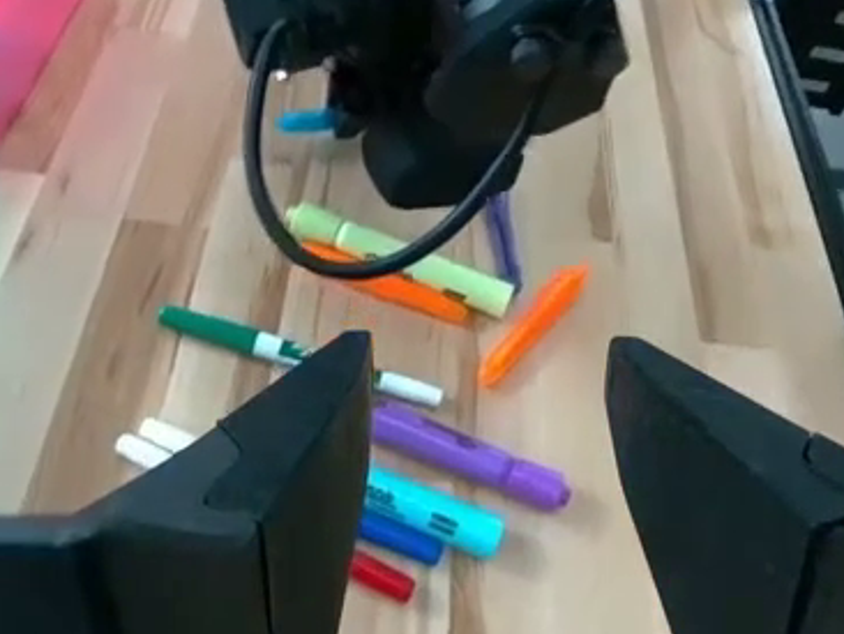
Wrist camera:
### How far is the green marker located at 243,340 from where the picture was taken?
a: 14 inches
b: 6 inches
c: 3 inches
a

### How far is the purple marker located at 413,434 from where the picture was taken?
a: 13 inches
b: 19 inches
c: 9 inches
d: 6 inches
a

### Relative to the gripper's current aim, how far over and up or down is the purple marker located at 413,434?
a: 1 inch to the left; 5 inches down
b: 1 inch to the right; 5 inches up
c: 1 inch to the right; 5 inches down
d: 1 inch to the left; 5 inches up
a

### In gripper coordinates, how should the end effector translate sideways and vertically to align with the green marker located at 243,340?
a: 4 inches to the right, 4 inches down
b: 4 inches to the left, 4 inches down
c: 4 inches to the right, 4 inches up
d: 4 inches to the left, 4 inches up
b

